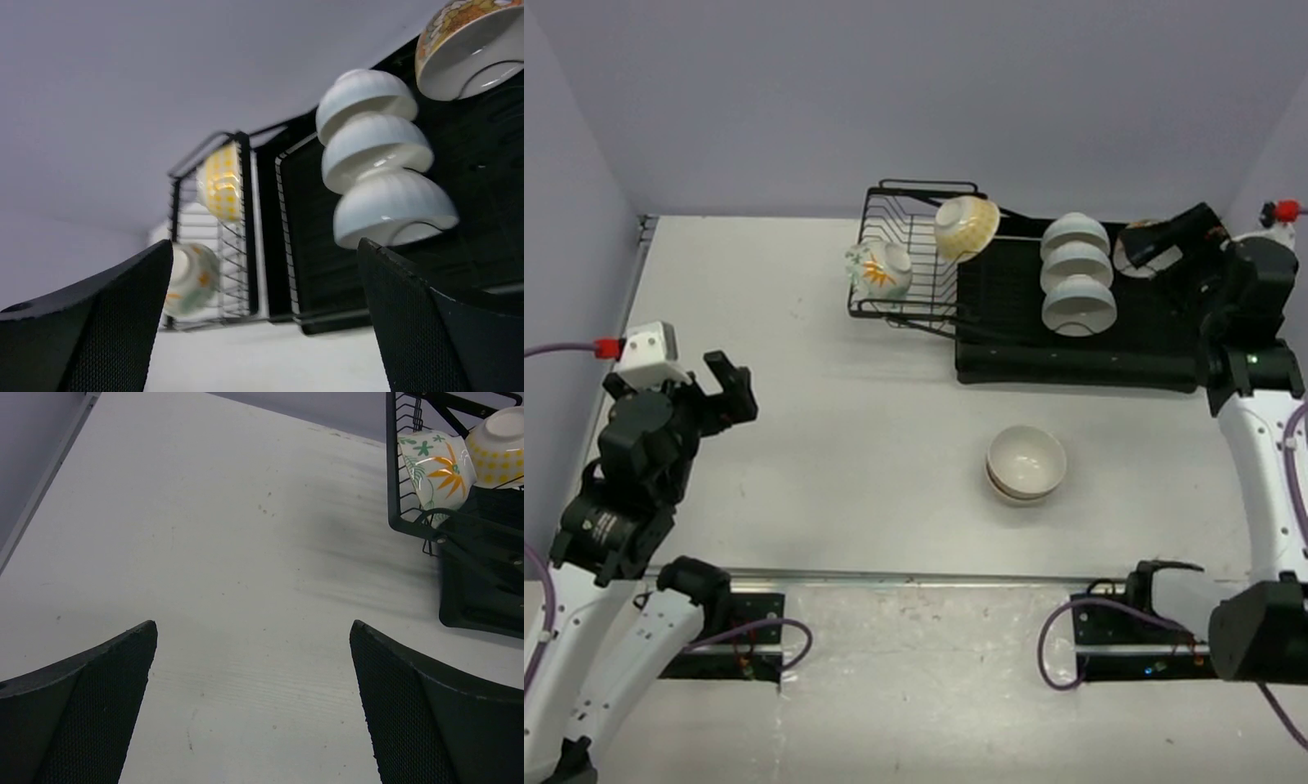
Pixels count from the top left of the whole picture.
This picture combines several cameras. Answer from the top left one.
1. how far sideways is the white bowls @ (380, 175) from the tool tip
10.7 centimetres to the right
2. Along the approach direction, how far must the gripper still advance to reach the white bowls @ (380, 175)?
Approximately 13.0 centimetres
